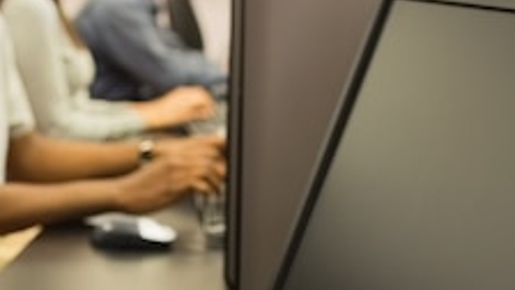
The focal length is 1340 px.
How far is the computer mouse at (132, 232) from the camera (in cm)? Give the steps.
Endpoints: (87, 229), (177, 236)
Physical span ≈ 12.4 cm
Apparent span = √((177 − 87)² + (236 − 229)²) = 90 px
Depth = focal length × physical span / apparent span = 1340 × 12.4 / 90 = 184.6 cm
